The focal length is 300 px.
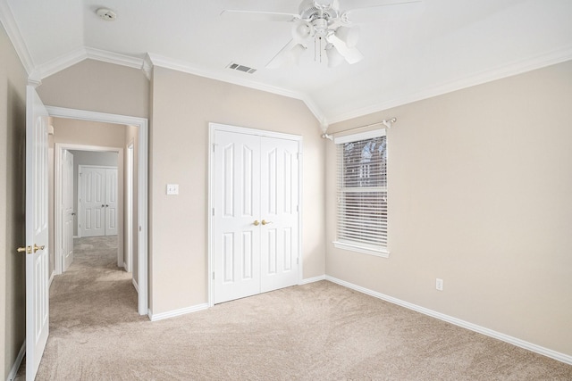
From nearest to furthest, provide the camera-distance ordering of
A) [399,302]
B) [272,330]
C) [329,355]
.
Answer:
[329,355], [272,330], [399,302]

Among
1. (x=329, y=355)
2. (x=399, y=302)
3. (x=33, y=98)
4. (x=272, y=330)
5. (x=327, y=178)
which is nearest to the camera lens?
(x=33, y=98)

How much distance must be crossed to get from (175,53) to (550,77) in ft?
10.9

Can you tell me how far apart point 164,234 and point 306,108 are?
2.56m

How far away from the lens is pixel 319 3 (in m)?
2.12

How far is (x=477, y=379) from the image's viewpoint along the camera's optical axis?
2141mm

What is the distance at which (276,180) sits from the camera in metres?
4.04

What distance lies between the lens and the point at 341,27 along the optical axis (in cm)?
193

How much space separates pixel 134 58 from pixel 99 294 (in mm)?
2883

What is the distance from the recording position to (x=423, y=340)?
2682 mm

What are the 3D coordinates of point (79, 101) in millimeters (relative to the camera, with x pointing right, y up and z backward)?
(-1985, 858, -2914)

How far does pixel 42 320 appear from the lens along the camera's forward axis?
2.40 meters

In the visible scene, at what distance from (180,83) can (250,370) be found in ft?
9.32

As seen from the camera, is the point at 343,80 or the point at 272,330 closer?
the point at 272,330

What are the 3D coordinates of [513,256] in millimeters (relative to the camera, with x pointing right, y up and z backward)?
(1985, -577, -2650)

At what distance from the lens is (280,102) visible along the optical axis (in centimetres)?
409

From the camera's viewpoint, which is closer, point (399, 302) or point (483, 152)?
point (483, 152)

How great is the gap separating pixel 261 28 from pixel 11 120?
1963 mm

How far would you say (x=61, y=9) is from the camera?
2.14 m

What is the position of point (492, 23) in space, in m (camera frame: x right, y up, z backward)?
(1.63, 1.32, -2.40)

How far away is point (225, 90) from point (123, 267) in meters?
3.65

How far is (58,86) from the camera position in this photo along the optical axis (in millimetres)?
2836

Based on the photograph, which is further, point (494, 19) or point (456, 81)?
point (456, 81)
